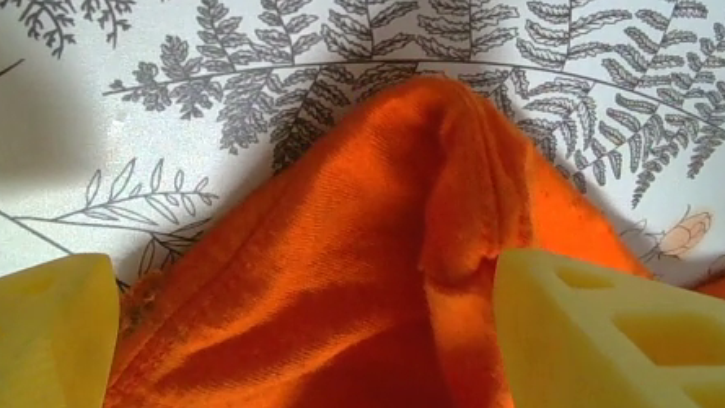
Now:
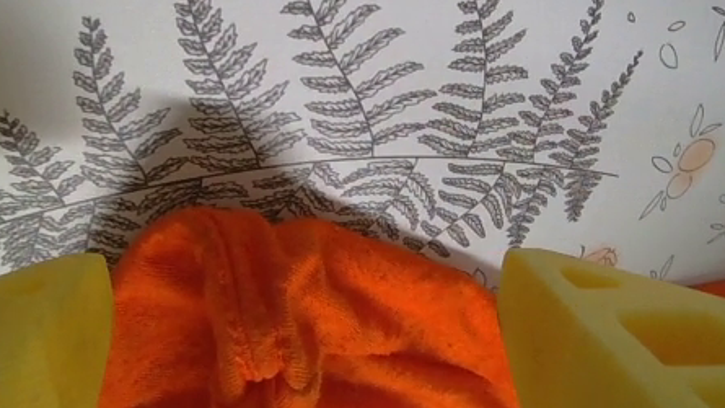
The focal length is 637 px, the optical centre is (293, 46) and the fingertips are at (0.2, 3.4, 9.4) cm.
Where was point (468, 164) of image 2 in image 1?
[631, 97]
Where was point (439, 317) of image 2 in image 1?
[575, 247]
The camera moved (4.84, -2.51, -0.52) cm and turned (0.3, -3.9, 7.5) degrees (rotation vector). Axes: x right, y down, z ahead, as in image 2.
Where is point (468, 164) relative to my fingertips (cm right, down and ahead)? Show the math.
In image 1: (631, 97)
Lens distortion: small
Corrected for the turn = (631, 97) rotated by (-0.3, 3.9, -7.5) degrees = (693, 53)
Parallax in x = 693 - 468 = 225 px
Pixels from centre = 693 - 293 = 400 px
Depth = (focal length * move right - pixels from centre * move ahead) / parallax = (637 * 4.84 - 400 * (-0.52)) / 225 = (3083.08 - (-208)) / 225 = 3291.08 / 225 = 14.6 cm
Right of the camera = (x - centre x) * depth / focal length = (468 - 293) * 14.6 / 637 = 4.0 cm
Down from the camera = (y - centre y) * depth / focal length = (164 - 46) * 14.6 / 637 = 2.7 cm
From the fingertips = (right, down, depth) - fingertips = (4.0, 2.7, 14.6) - (0.2, 3.4, 9.4) = (3.8, -0.7, 5.2) cm
If I closed now, would that point be between the fingertips? no
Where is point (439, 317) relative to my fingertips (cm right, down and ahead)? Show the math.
In image 1: (575, 247)
Lens distortion: small
Corrected for the turn = (575, 247) rotated by (-0.3, 3.9, -7.5) degrees = (654, 215)
Parallax in x = 654 - 439 = 215 px
Pixels from centre = 654 - 293 = 361 px
Depth = (focal length * move right - pixels from centre * move ahead) / parallax = (637 * 4.84 - 361 * (-0.52)) / 215 = (3083.08 - (-187.72)) / 215 = 3270.8 / 215 = 15.2 cm
Right of the camera = (x - centre x) * depth / focal length = (439 - 293) * 15.2 / 637 = 3.5 cm
Down from the camera = (y - centre y) * depth / focal length = (317 - 46) * 15.2 / 637 = 6.5 cm
From the fingertips = (right, down, depth) - fingertips = (3.5, 6.5, 15.2) - (0.2, 3.4, 9.4) = (3.3, 3.1, 5.8) cm
If I closed now, would that point be between the fingertips? no
